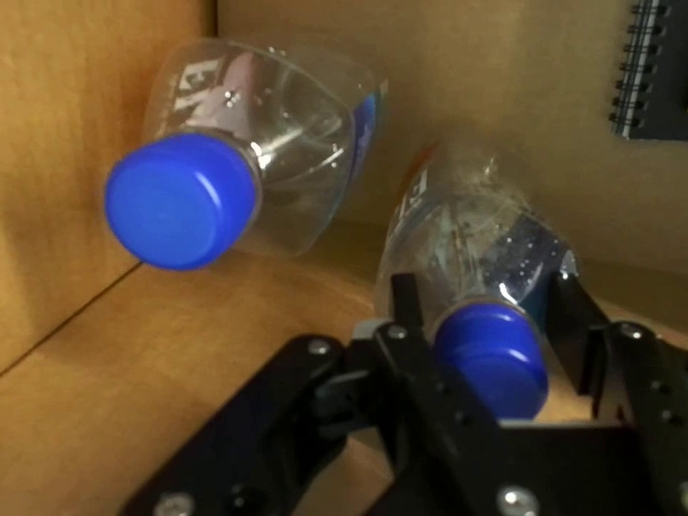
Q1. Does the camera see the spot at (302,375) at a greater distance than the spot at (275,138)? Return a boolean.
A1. false

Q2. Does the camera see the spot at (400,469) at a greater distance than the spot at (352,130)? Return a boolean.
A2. false

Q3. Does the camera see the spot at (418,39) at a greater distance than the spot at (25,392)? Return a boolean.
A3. true

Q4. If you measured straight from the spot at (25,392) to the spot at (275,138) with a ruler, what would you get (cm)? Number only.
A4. 10.6

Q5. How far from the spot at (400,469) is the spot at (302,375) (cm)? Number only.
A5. 2.8

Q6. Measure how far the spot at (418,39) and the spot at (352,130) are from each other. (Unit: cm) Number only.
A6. 12.7

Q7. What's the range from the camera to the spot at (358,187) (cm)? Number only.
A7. 29.9

